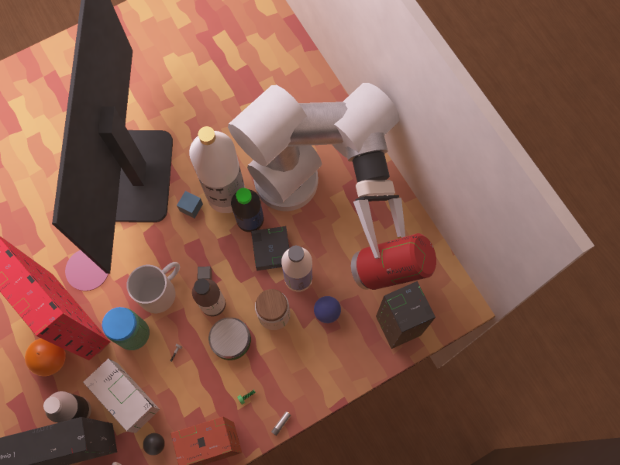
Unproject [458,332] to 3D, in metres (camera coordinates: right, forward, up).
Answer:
(0.310, 1.520, -0.208)

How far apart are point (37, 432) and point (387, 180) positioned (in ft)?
2.629

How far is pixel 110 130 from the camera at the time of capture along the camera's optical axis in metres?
1.360

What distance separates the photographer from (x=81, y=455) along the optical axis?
1.322 meters

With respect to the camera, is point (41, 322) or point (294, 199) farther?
point (294, 199)

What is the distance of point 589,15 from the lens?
2683 millimetres

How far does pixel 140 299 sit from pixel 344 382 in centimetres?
46.4

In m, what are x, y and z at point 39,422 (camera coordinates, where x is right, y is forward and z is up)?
(-0.546, 1.471, -0.385)

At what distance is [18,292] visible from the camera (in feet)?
4.091

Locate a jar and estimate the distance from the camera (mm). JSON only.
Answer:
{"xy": [272, 309], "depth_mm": 1431}

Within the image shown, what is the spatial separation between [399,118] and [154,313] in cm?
65.2

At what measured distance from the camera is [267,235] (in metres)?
1.558

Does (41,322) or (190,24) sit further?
(190,24)

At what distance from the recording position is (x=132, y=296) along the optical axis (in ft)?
4.813

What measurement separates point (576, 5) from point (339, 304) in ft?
5.943

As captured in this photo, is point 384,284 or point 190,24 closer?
point 384,284

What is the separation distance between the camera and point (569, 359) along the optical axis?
2299 mm

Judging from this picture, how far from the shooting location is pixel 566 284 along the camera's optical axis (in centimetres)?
237.3

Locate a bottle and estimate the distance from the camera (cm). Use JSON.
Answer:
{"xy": [247, 210], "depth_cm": 148.1}
